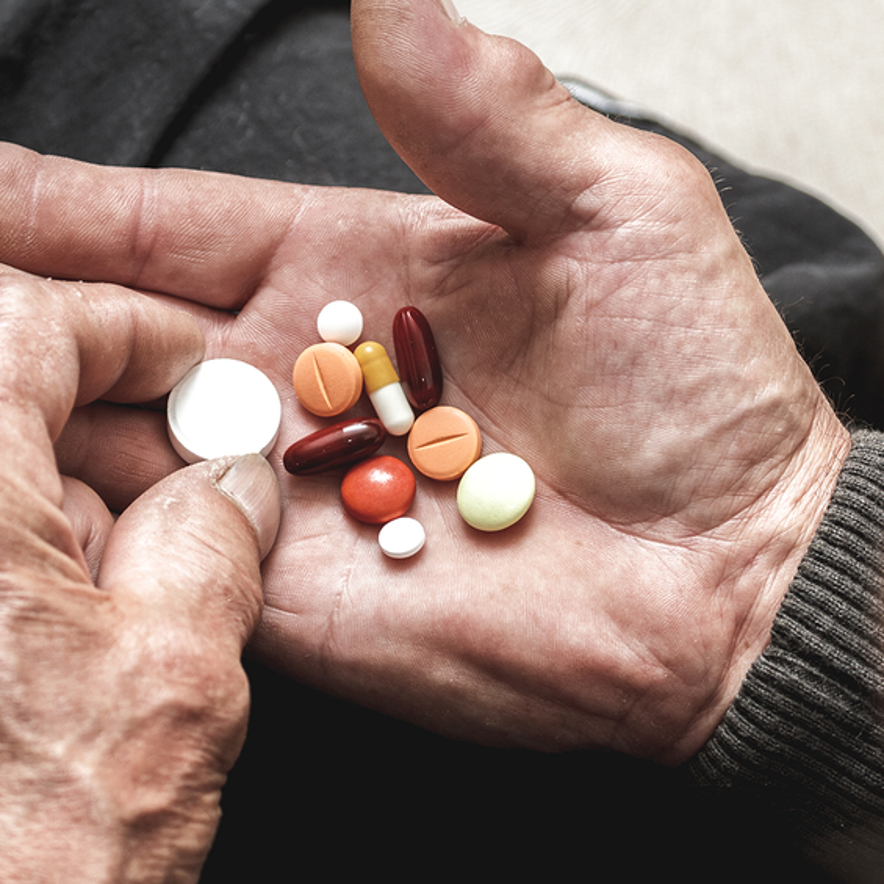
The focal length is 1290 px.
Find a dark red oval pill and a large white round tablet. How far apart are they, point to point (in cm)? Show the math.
Dark red oval pill: pixel (416, 359), depth ≈ 23.2 cm
Large white round tablet: pixel (222, 412), depth ≈ 22.5 cm
Offset across the image ≈ 3.5 cm
Depth offset = 23.2 - 22.5 = 0.7 cm
Distance = √(offset across the image² + depth offset²) = √(3.5² + 0.7²) = 3.6 cm
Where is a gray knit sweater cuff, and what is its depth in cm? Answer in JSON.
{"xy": [847, 673], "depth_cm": 21.6}
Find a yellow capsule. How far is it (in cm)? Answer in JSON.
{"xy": [385, 388], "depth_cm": 23.4}
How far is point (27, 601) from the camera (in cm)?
16.6
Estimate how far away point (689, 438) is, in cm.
22.6
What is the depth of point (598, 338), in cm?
22.5
